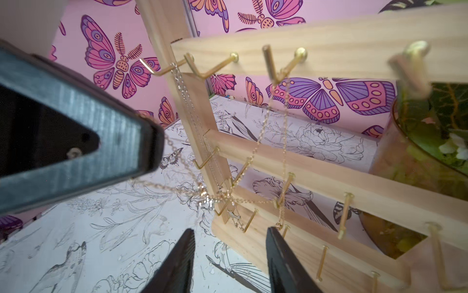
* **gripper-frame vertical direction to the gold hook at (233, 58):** up
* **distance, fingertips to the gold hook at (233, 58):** 10.0 centimetres
